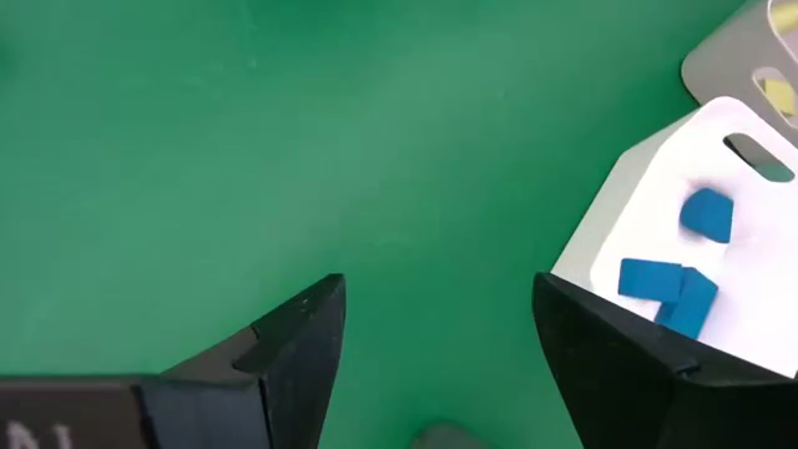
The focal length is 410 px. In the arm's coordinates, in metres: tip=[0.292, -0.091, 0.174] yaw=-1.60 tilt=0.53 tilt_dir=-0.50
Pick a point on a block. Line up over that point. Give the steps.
Block: at (707, 210)
Going straight down, the gripper lands at: (353, 285)
Offset right in the image ≈ 0.269 m
Offset up in the image ≈ 0.058 m
Image right, in the arm's axes = (cos(yaw), sin(yaw)) = (cos(-1.60), sin(-1.60)) = (-0.029, -1.000)
Image up, in the arm's axes = (-sin(yaw), cos(yaw)) = (1.000, -0.029)
Move = offset right × image right + offset up × image up = 0.269 × (-0.029, -1.000) + 0.058 × (1.000, -0.029) = (0.050, -0.271) m
New position = tip + move = (0.292, -0.091) + (0.050, -0.271) = (0.342, -0.362) m
Length of the move = √(0.050² + (-0.271)²) = 0.276 m
Lined up before moving (within 0.02 m)? 0.276 ≥ 0.02, so no
